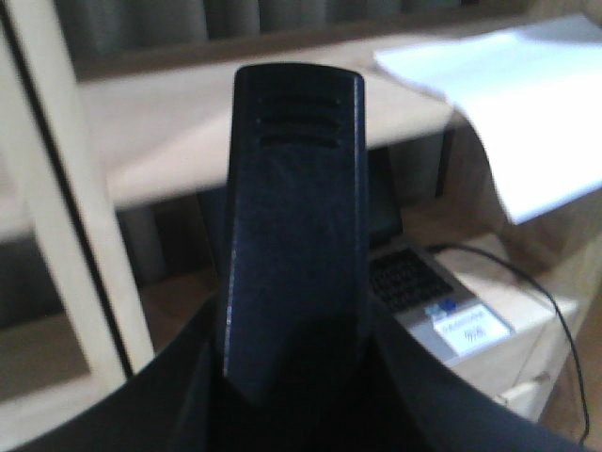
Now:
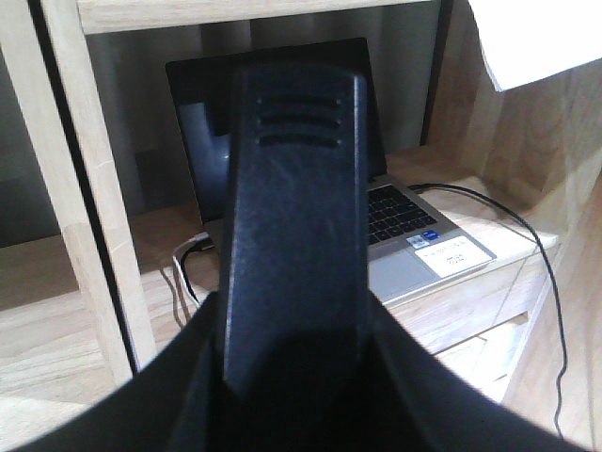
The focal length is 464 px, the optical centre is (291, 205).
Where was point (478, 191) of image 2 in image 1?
[495, 253]
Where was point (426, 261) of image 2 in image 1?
[445, 336]
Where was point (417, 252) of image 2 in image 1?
[435, 326]
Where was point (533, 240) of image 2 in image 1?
[552, 307]
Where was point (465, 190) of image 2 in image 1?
[482, 253]
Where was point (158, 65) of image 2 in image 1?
hidden
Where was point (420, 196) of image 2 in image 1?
[437, 259]
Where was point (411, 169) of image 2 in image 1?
[427, 224]
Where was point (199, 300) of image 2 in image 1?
hidden
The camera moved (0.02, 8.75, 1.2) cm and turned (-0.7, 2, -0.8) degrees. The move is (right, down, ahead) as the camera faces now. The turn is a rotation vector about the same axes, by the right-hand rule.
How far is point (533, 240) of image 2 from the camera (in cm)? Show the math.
Same point in image 1: (552, 307)
Lens distortion: small
Corrected for the turn = (552, 307) rotated by (0.7, -2, 0.8) degrees = (529, 303)
Disparity in y = 303 - 240 = 63 px
Pixels from centre = 303 - 205 = 98 px
Depth = (focal length * move down - pixels from centre * move ahead) / disparity = (464 * 8.75 - 98 * 1.2) / 63 = (4060 - 117.6) / 63 = 3942.4 / 63 = 62.6 cm
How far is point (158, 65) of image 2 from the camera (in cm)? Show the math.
Same point in image 1: hidden, so can't triangulate
Depth by eye: about 64.8 cm
